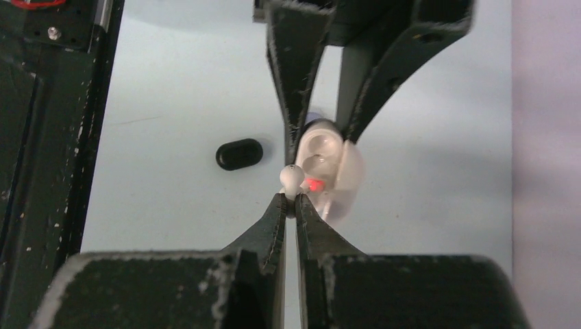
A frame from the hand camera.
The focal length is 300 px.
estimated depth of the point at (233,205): 423 mm
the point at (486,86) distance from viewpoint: 568 mm
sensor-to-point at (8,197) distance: 351 mm
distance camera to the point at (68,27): 383 mm
